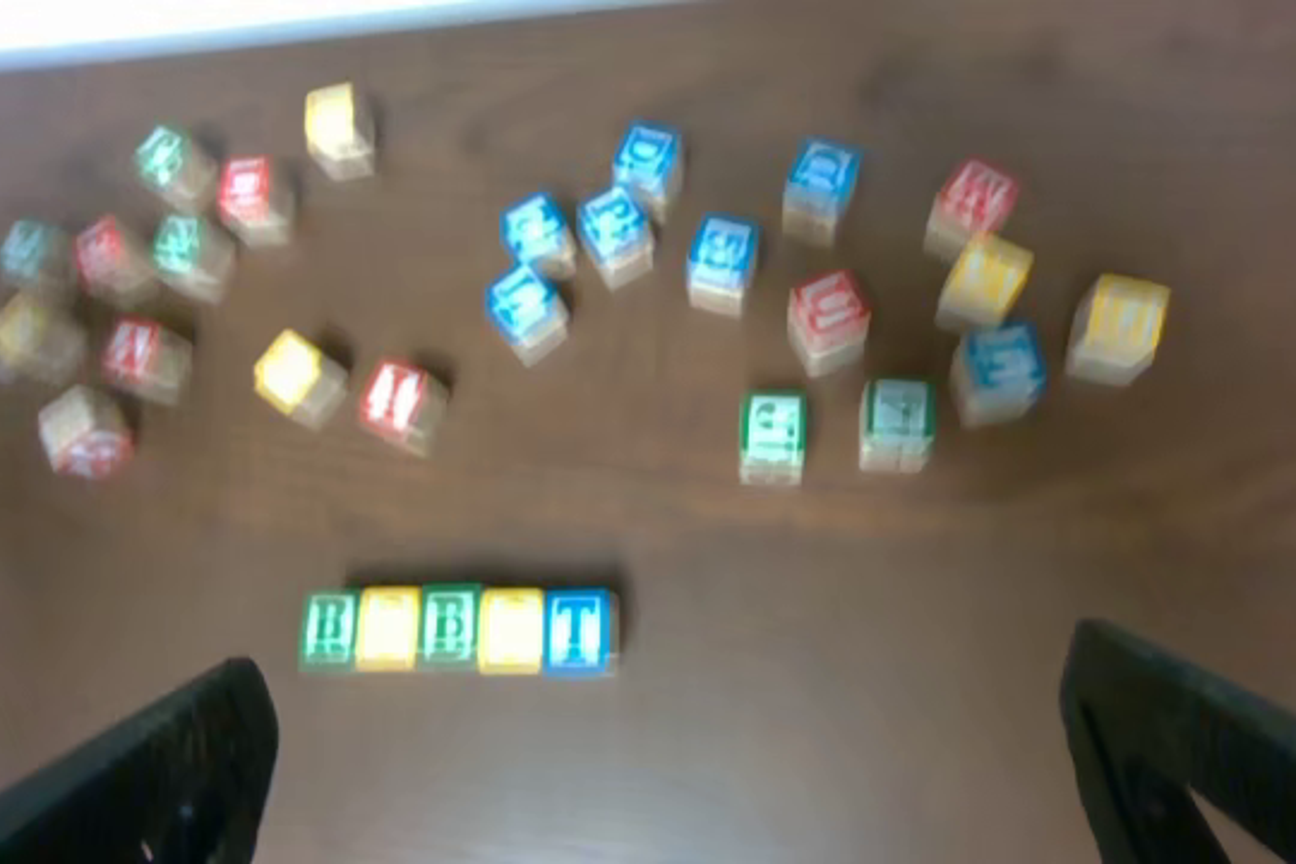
Is a rightward move in the image the correct choice for getting from the wooden cube at (85,430) to the block at (512,637)?
Answer: yes
To keep a tool well away from the wooden cube at (85,430), on which side of the block at (512,637) should it wait, right or left in the image?
Answer: right
